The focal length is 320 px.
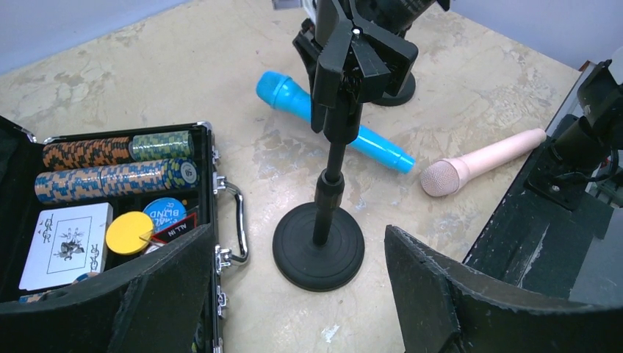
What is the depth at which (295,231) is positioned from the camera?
376mm

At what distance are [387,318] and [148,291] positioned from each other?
310mm

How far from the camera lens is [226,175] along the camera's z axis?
1.408 ft

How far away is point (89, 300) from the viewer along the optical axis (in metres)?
0.07

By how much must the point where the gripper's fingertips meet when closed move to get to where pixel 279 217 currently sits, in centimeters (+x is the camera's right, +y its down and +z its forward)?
(-3.9, 2.4, 25.2)

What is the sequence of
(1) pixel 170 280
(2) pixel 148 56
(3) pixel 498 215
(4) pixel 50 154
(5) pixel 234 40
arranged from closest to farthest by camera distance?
1. (1) pixel 170 280
2. (4) pixel 50 154
3. (3) pixel 498 215
4. (2) pixel 148 56
5. (5) pixel 234 40

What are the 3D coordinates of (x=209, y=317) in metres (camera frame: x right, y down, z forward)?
(-0.100, 0.129, 0.292)

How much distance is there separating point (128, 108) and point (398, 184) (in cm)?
42.3

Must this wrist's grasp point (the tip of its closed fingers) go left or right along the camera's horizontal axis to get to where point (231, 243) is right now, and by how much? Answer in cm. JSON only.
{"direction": "left", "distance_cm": 9.4}

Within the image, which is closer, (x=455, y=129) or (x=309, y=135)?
(x=309, y=135)

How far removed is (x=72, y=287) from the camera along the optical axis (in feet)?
0.26

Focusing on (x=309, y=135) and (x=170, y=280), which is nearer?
(x=170, y=280)

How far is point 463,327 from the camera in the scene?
72mm

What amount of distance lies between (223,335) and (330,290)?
0.396 feet

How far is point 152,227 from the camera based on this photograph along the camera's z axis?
354mm

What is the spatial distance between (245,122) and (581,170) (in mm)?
497

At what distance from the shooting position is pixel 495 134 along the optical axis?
51.2 cm

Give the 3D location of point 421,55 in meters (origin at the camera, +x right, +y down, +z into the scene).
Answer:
(0.205, -0.241, 0.613)

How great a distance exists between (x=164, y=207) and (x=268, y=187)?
130 millimetres

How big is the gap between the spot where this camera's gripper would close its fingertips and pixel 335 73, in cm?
7.5

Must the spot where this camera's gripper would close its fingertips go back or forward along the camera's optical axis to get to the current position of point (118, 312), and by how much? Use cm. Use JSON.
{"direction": "back", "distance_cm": 7.5}

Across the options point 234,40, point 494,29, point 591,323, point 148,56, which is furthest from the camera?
point 494,29

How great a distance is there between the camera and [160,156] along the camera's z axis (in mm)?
395

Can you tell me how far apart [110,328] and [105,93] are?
54.0cm

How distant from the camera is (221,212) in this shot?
396 mm

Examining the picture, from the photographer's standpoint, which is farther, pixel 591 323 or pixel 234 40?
pixel 234 40

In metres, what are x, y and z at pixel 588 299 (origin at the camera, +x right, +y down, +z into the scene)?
(0.318, 0.140, 0.364)
